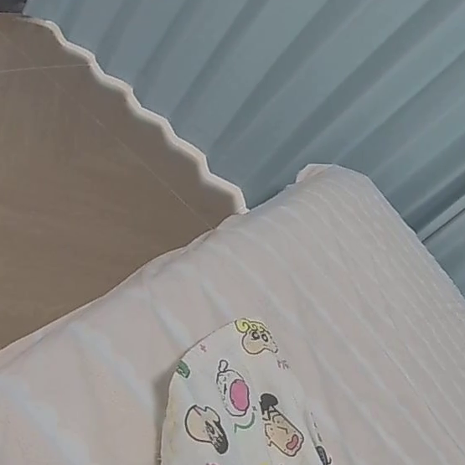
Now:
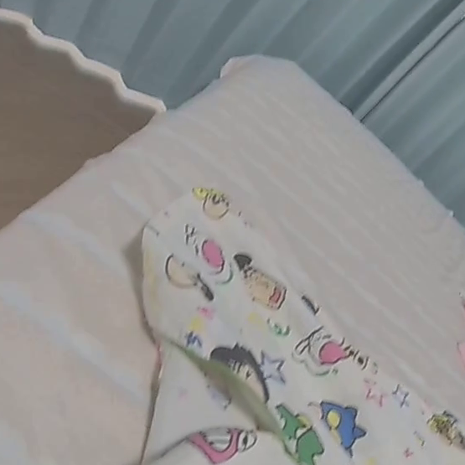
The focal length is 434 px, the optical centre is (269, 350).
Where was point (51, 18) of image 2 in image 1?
[151, 91]
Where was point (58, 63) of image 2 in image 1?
[150, 136]
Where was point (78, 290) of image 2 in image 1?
[102, 419]
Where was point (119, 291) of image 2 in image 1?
[140, 424]
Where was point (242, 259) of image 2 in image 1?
[268, 400]
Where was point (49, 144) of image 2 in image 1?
[125, 215]
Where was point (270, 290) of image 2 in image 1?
[288, 436]
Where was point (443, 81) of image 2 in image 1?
out of view
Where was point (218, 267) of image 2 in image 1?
[241, 410]
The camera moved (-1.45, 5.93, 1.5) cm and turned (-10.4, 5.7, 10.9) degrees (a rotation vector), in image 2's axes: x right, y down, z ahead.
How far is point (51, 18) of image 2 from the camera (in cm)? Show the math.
Match in image 1: (151, 91)
Lens distortion: too large to triangulate
Depth: about 112.2 cm
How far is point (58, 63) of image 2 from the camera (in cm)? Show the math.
Match in image 1: (150, 136)
Lens distortion: too large to triangulate
Depth: about 113.9 cm
